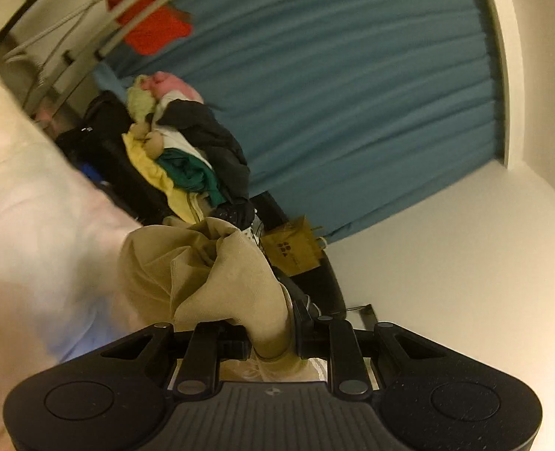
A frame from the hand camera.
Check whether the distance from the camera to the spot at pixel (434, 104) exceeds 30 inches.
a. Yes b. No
a
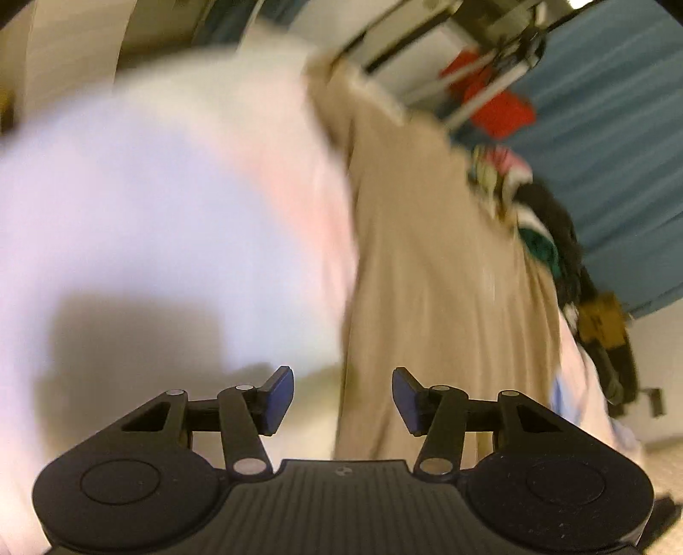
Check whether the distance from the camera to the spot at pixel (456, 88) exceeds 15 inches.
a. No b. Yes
b
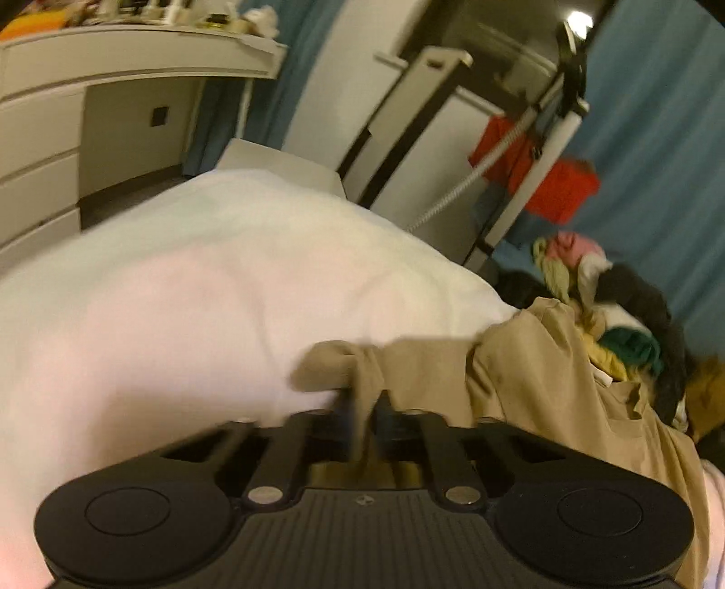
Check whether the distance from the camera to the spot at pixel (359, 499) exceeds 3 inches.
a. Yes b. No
b
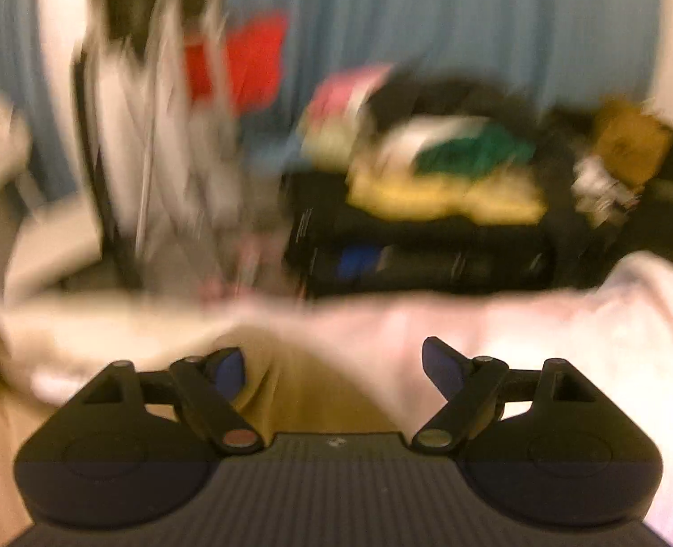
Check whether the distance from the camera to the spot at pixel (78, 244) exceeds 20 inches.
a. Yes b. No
a
